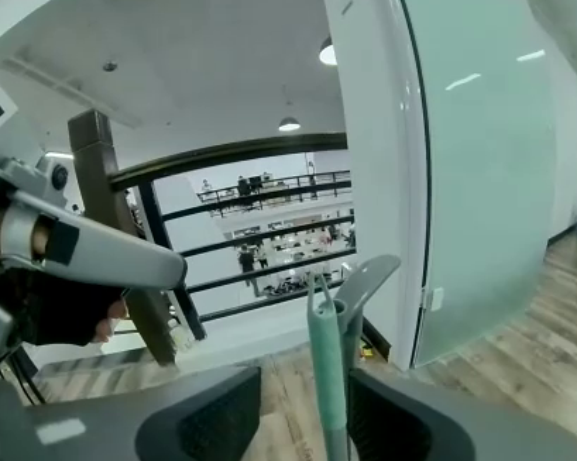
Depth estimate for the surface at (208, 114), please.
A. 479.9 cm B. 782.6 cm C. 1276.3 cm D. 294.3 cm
A
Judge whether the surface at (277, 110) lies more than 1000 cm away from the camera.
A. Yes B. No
B
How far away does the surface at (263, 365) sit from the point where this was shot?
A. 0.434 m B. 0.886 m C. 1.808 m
B
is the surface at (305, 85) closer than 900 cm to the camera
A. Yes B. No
A
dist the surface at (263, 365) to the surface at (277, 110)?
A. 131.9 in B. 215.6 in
B
